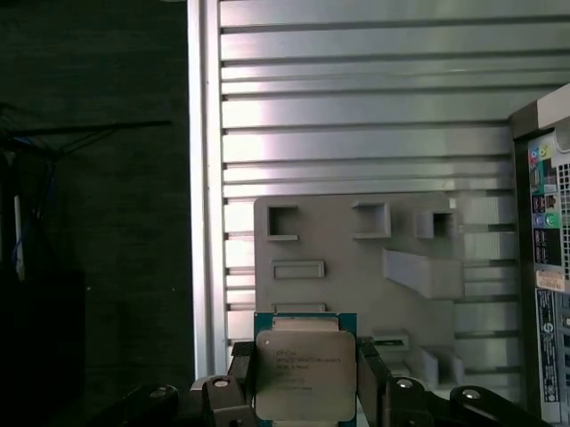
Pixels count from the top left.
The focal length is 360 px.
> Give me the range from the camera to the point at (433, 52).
That's 40.4 cm.
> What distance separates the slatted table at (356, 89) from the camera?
Close to 40.5 cm.
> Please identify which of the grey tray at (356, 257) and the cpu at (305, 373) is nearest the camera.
The cpu is nearer.
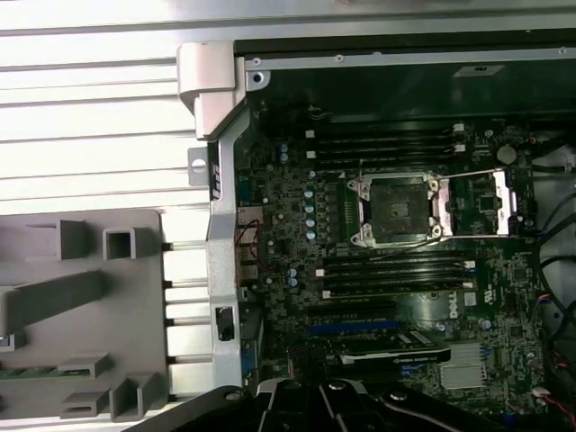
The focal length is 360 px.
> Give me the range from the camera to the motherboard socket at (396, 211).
That's 36.0 cm.
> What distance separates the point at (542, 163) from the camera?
Close to 38.4 cm.
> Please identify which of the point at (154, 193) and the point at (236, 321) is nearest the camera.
The point at (236, 321) is nearer.
